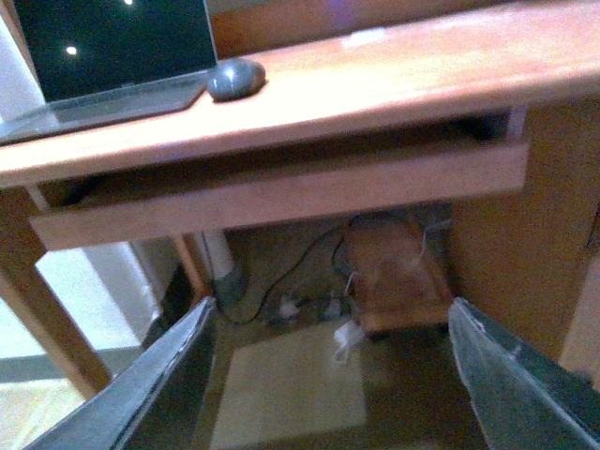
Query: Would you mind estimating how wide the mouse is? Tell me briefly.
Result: About 6.9 centimetres across.
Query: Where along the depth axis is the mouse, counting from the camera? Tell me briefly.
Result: Somewhere near 42.0 centimetres.
